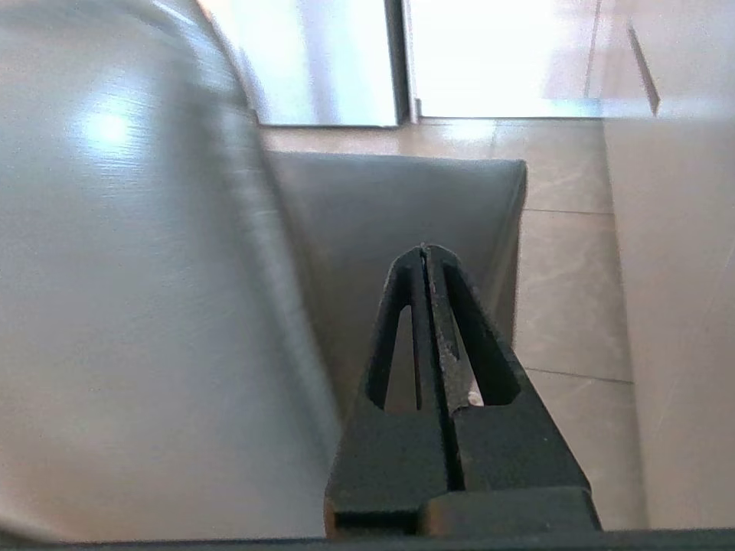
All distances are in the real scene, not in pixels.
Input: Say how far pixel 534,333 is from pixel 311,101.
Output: It comes to 137.2 cm.
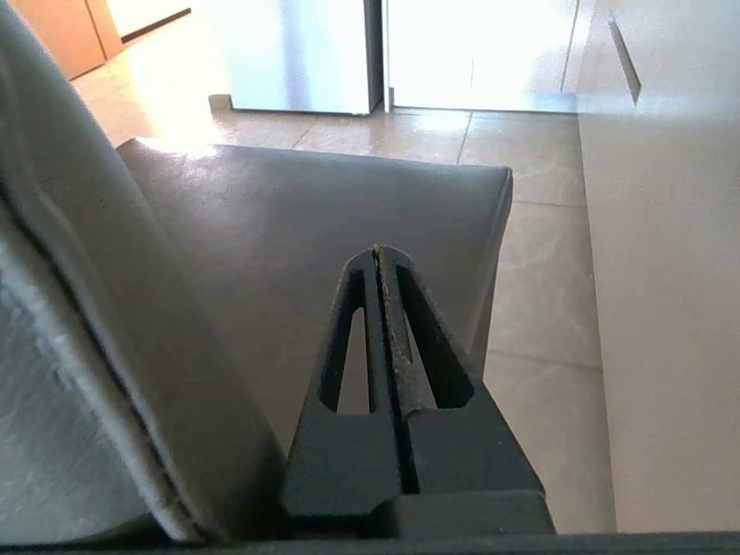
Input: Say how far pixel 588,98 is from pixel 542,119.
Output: It comes to 35.1 cm.
